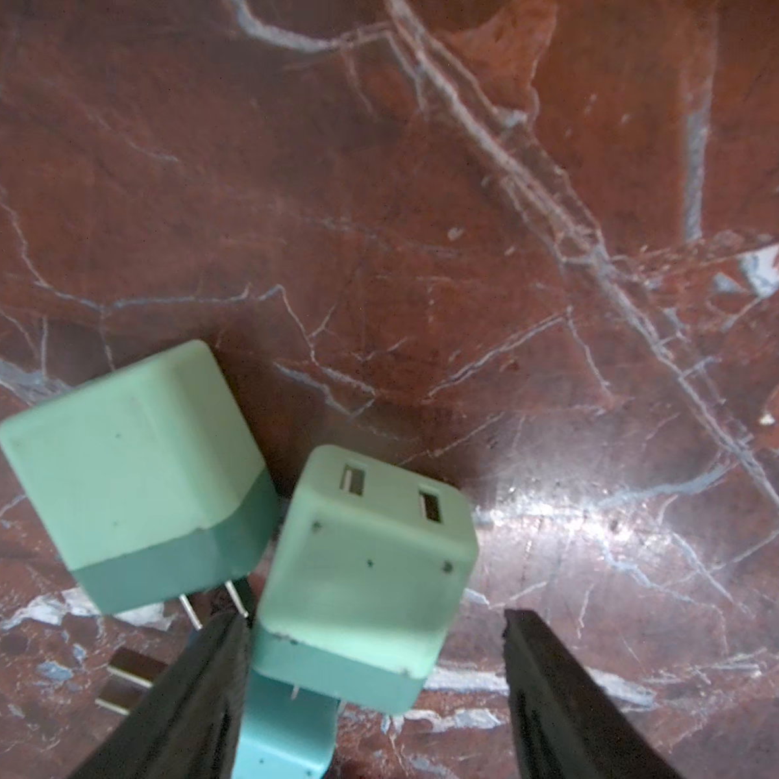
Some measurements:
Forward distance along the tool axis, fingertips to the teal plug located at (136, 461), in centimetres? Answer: About 0.6 centimetres along the axis.
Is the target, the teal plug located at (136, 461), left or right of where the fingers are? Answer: The teal plug located at (136, 461)? left.
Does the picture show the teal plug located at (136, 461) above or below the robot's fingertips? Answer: The teal plug located at (136, 461) appears above the robot's fingertips in the picture.
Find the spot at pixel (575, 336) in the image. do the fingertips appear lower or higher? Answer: The fingertips are lower in the image.
